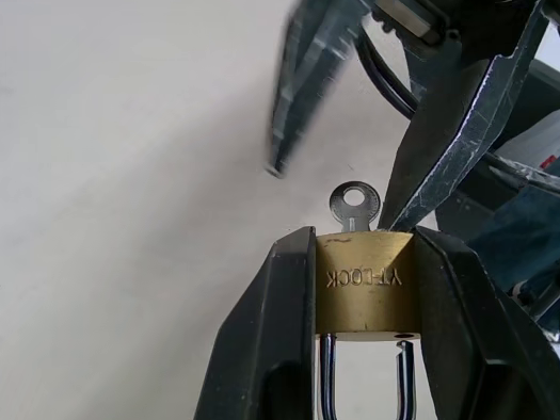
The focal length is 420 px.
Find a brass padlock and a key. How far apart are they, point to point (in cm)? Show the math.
Brass padlock: at (367, 283), depth ~ 9.3 cm
Key: at (355, 200), depth ~ 10.7 cm
Difference across the image ~ 1.9 cm
Depth difference = 10.7 - 9.3 = 1.4 cm
Total distance = sqrt(difference across the image**2 + depth difference**2) = sqrt(1.9**2 + 1.4**2) = 2.4 cm
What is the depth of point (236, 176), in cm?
28.9
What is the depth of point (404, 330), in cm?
8.9
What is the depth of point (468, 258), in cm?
8.2
